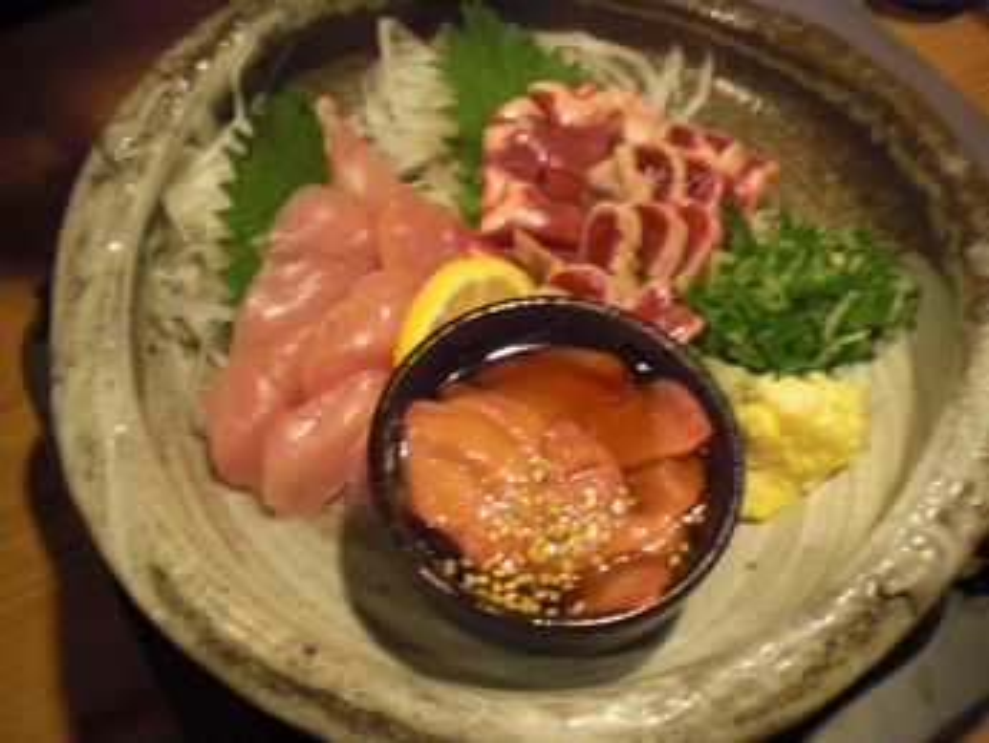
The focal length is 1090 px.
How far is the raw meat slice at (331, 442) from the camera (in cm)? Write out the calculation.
Opposite edges: (386, 372), (267, 507)
Physical size ≈ 5.5 cm
Size in pixels = √((386 - 267)² + (507 - 372)²) = 180 px
Distance from the camera = focal length · physical size / size in pixels = 1090 · 5.5 / 180 = 33.3 cm
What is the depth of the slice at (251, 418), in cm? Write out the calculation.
Opposite edges: (303, 328), (230, 484)
Physical size ≈ 5.3 cm
Size in pixels = √((303 - 230)² + (484 - 328)²) = 172 px
Distance from the camera = focal length · physical size / size in pixels = 1090 · 5.3 / 172 = 33.6 cm
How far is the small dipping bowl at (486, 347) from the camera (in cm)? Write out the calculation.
Opposite edges: (367, 474), (742, 474)
Physical size ≈ 10.6 cm
Size in pixels = 742 - 367 = 375 px
Distance from the camera = focal length · physical size / size in pixels = 1090 · 10.6 / 375 = 30.8 cm
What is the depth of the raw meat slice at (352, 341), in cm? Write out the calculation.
Opposite edges: (391, 269), (308, 398)
Physical size ≈ 4.8 cm
Size in pixels = √((391 - 308)² + (398 - 269)²) = 153 px
Distance from the camera = focal length · physical size / size in pixels = 1090 · 4.8 / 153 = 34.2 cm
